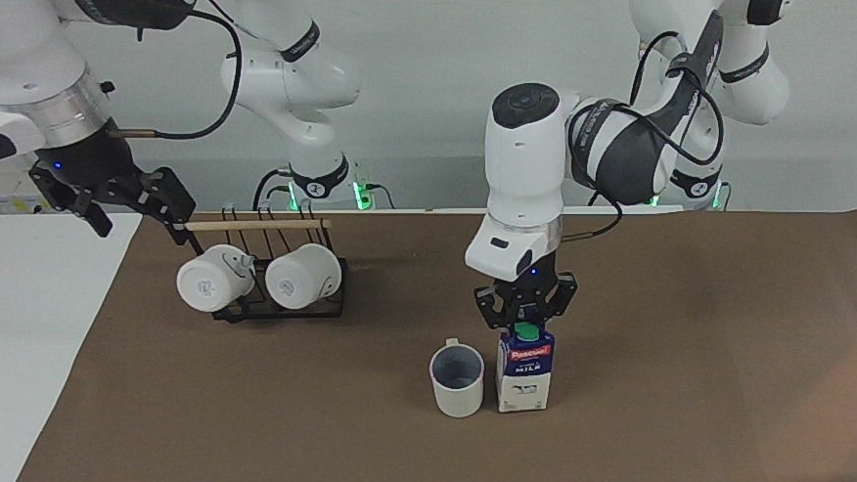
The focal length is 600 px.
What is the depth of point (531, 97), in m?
0.609
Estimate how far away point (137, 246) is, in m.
1.169
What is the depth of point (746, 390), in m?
1.007
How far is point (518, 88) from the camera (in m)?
0.619
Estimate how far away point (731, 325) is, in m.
1.081
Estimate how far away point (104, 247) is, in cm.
116.8
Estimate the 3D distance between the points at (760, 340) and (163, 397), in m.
1.020
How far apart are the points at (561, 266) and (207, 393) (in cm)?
66.3
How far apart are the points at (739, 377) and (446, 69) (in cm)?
115.8
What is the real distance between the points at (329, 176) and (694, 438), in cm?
89.5
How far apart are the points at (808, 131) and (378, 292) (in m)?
1.489
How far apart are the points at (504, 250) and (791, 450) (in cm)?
59.6
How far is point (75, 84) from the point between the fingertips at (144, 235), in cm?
21.7
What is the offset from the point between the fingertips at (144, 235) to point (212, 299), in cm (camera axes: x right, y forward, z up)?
-4.6, 25.3, -6.3
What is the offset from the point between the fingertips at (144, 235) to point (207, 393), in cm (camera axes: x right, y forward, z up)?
-7.0, 28.5, -21.6
